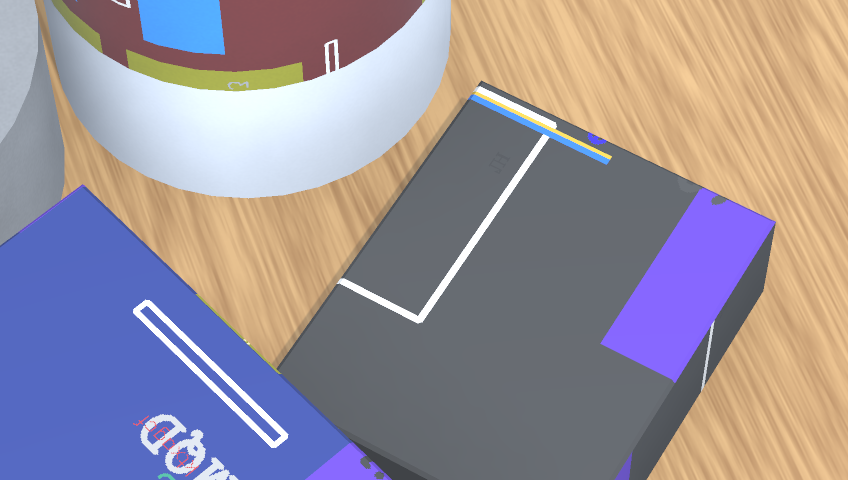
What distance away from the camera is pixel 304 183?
61.5cm

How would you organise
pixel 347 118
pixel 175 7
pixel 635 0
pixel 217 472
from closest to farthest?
1. pixel 217 472
2. pixel 175 7
3. pixel 347 118
4. pixel 635 0

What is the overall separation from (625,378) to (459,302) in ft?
0.120

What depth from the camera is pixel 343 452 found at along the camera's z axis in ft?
1.697

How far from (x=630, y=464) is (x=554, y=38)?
12.1 centimetres

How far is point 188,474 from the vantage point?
20.28 inches

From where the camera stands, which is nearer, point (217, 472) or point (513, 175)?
point (217, 472)

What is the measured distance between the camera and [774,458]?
582 millimetres

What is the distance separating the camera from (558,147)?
0.588 metres

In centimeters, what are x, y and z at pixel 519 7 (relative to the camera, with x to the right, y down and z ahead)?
(2.1, -5.2, 64.2)

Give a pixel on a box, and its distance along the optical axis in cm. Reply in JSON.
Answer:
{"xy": [531, 306], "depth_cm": 56.8}

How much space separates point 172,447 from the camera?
1.700 feet

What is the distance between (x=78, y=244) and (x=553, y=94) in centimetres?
13.3

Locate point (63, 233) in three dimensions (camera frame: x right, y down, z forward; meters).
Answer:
(-0.068, -0.001, 0.542)

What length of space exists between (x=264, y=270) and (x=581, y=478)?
95mm

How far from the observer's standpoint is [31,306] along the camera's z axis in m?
0.534

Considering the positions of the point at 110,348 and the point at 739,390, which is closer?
the point at 110,348

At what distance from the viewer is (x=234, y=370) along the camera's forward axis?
52.6 cm
